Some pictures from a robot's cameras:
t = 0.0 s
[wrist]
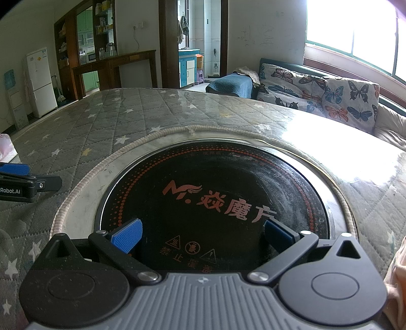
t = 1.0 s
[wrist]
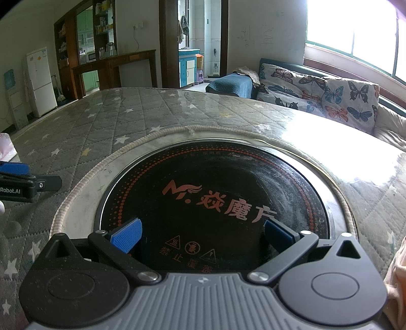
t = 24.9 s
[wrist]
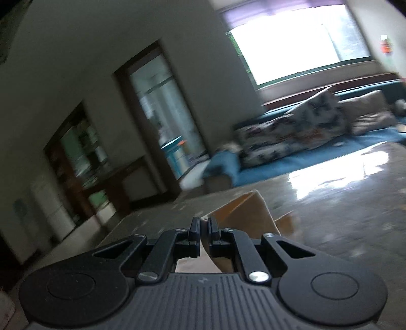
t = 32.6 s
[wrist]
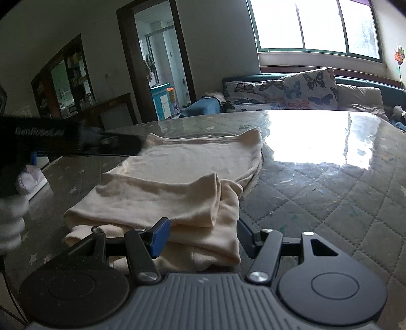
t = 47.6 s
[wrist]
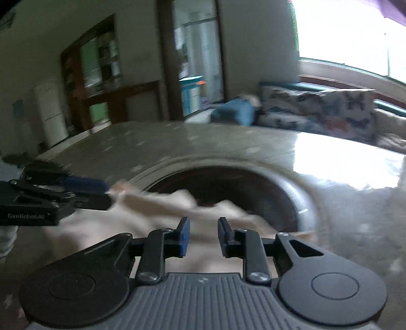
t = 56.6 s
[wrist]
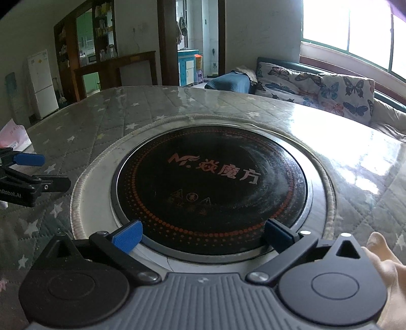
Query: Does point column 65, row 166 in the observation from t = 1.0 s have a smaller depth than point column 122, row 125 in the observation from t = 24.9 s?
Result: yes
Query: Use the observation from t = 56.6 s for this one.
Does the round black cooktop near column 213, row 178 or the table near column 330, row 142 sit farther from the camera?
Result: table
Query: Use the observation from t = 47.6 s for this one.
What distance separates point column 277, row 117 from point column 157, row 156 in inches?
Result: 52.3
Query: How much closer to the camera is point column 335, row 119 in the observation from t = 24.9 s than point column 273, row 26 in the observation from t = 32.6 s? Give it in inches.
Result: 18.3
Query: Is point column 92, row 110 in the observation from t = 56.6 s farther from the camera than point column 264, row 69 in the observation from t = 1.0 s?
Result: no
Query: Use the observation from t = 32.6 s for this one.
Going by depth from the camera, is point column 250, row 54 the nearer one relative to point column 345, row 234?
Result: no
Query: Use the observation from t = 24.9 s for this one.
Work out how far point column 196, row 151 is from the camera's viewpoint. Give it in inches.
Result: 186.6
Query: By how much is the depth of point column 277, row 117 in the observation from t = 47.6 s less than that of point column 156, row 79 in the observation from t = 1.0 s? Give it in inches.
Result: 30.7
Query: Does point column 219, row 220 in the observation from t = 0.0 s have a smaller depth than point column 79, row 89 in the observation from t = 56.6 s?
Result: yes
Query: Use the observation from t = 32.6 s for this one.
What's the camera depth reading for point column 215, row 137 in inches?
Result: 16.9
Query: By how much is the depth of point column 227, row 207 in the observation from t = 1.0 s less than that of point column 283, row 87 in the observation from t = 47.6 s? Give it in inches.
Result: 53.8
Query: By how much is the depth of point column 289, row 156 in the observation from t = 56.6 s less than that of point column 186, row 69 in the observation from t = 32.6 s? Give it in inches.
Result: 67.5
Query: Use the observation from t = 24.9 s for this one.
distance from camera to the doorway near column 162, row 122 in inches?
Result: 168.3
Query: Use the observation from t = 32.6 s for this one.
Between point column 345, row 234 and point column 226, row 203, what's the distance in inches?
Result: 5.3
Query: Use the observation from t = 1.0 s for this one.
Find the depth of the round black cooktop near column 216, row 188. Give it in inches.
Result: 7.6
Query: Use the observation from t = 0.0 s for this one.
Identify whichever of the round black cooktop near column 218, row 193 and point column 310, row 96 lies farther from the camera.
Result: point column 310, row 96
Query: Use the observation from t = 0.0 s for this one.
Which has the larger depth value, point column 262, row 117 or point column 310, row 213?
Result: point column 262, row 117
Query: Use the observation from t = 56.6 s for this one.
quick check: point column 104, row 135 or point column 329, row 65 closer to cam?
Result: point column 104, row 135
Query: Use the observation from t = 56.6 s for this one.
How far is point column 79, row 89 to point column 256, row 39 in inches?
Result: 91.2
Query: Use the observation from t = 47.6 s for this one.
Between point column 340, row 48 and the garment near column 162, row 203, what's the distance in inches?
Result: 109.7
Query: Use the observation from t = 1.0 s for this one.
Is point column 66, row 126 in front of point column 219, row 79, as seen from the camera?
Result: yes
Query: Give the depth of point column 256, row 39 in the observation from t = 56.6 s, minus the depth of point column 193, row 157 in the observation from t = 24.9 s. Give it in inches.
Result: -111.7
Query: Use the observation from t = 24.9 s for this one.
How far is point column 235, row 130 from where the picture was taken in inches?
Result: 74.8
